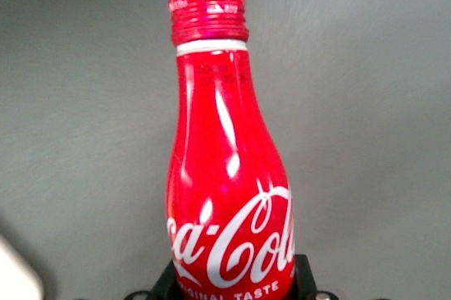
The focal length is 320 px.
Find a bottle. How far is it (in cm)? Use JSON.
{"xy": [230, 211], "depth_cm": 9.6}
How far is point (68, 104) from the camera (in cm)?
26.2
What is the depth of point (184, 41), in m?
0.098
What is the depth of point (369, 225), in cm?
30.8
